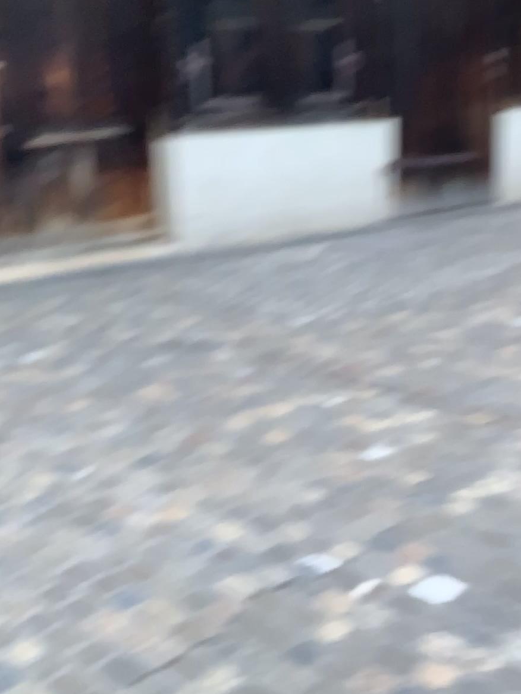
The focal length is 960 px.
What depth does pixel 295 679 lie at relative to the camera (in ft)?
6.97

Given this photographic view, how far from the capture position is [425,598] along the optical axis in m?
2.38

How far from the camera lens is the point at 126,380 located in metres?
4.08

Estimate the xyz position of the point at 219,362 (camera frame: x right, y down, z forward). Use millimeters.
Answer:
(-178, 69, 4278)

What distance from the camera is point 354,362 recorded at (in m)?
4.21

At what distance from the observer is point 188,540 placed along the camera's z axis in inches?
108

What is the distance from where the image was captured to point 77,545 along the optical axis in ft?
8.98

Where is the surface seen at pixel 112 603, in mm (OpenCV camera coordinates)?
(-364, 635, 2452)

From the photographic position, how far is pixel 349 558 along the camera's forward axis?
2.58 meters

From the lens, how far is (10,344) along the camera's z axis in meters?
4.70

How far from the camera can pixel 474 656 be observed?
2.15 metres

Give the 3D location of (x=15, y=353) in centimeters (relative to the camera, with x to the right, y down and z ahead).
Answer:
(-114, 3, 454)
